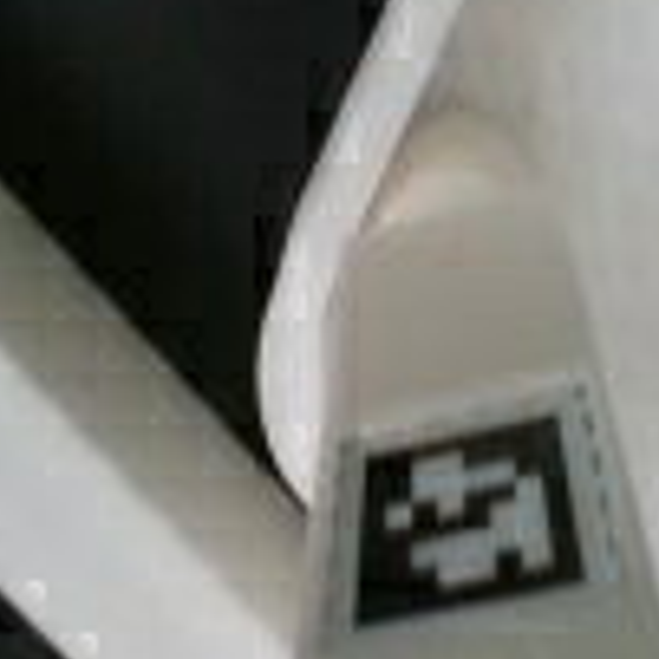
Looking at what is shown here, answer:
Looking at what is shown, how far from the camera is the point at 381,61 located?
0.501 feet

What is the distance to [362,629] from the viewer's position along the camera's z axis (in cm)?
9.0

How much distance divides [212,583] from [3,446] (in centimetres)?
3.4

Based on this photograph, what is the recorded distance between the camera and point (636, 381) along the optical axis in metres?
0.179

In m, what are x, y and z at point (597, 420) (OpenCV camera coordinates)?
(0.027, 0.005, 0.103)

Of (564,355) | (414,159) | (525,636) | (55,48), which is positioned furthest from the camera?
(55,48)

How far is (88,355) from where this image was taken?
0.176 metres

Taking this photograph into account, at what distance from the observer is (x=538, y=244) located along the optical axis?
0.131 metres

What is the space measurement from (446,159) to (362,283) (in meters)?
0.032

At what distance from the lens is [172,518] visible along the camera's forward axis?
168mm

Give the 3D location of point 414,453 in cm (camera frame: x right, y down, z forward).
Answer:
(0.9, 0.7, 10.6)

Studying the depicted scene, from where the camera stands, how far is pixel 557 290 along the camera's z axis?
0.402 feet

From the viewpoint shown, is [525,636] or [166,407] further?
[166,407]

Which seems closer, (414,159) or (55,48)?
(414,159)

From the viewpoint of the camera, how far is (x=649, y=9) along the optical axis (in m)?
0.168

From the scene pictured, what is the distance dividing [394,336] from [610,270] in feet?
0.222

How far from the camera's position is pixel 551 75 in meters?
0.172

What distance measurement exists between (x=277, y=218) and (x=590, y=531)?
100 mm

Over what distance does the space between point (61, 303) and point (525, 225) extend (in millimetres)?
83

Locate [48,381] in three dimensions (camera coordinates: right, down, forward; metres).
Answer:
(-0.044, 0.005, 0.166)

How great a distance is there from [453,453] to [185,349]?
9.3cm

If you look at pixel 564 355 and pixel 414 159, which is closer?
pixel 564 355

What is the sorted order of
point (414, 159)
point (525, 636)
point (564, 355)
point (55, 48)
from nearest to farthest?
point (525, 636)
point (564, 355)
point (414, 159)
point (55, 48)
